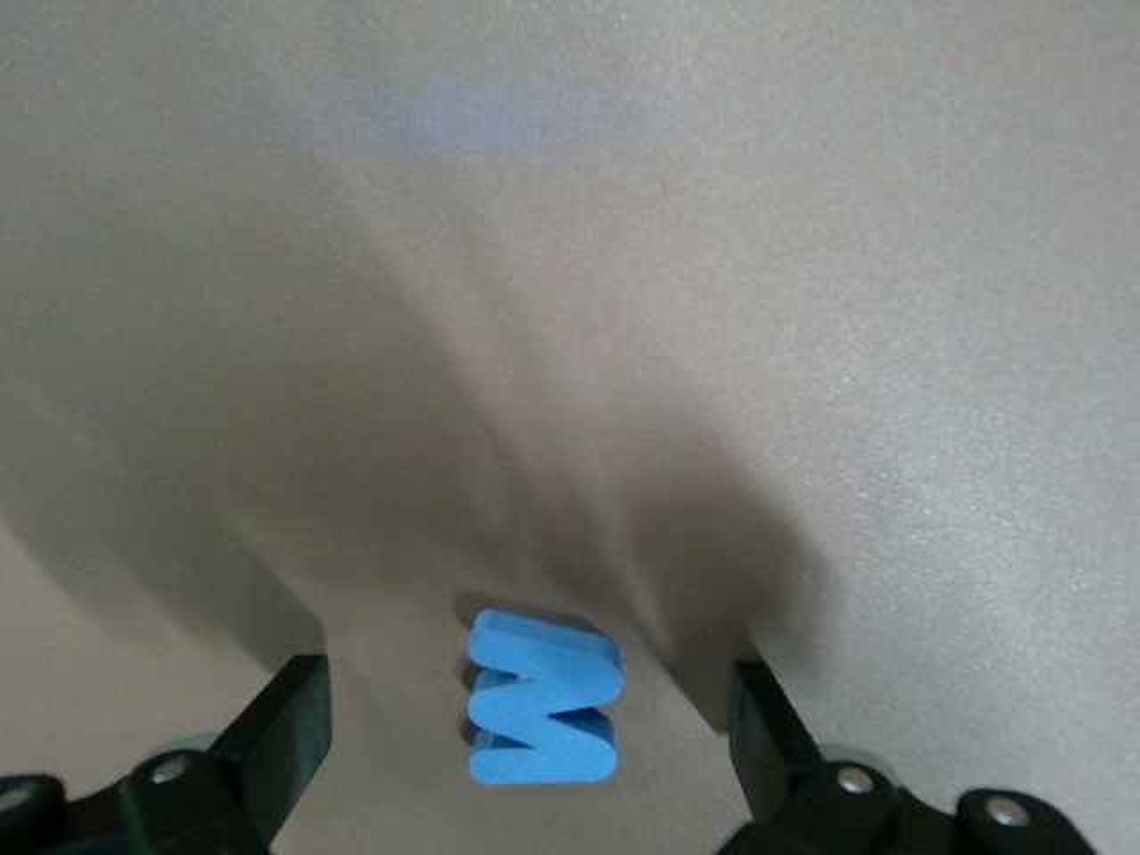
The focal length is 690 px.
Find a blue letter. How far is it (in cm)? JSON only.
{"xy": [547, 672], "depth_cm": 13.9}
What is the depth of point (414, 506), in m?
0.138
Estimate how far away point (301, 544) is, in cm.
14.3
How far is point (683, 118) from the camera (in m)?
0.113
